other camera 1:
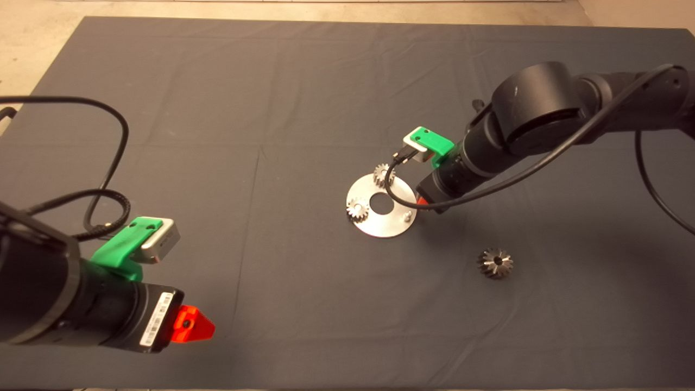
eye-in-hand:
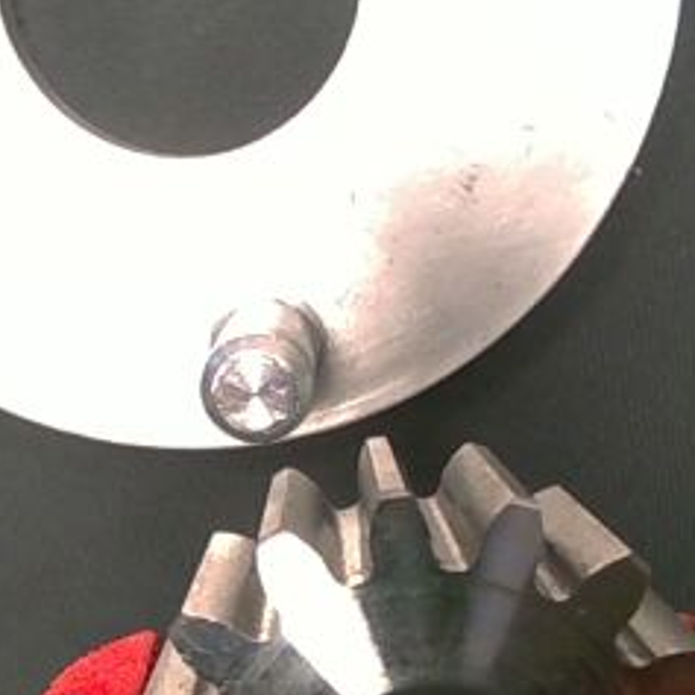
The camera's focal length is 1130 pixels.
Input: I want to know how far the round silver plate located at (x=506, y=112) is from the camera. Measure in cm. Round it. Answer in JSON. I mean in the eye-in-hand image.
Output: {"answer_cm": 16}
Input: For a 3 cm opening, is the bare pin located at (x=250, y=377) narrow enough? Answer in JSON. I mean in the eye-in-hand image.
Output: {"answer": true}
